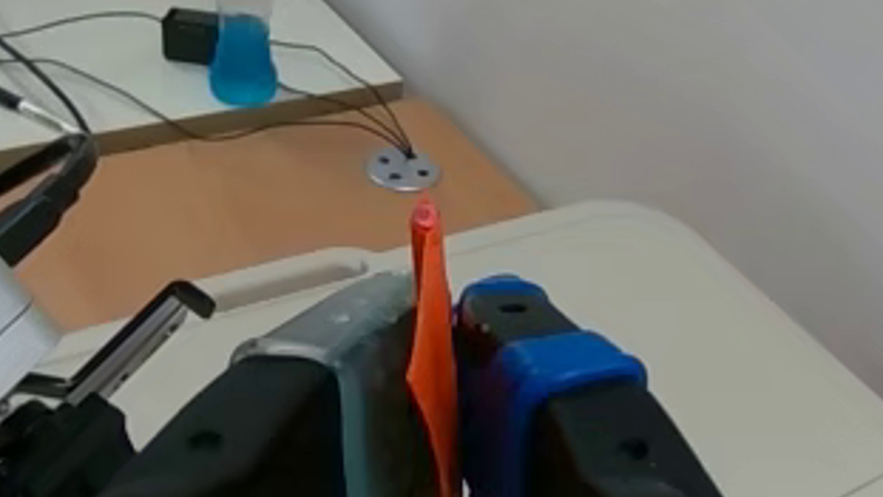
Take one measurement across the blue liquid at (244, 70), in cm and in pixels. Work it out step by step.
Actual span: about 9.1 cm
Edge pixels: (244, 15), (244, 106)
Span in the image = 106 - 15 = 91 px
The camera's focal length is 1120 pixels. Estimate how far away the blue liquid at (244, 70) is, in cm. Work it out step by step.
Distance = focal length * actual span / span in the image = 1120 * 9.1 / 91 = 112.0 cm
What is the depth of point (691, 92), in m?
0.895
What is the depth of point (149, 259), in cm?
94.3
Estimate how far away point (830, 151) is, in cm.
79.9
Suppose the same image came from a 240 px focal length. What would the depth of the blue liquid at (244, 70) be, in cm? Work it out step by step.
Distance = focal length * actual span / span in the image = 240 * 9.1 / 91 = 24.0 cm
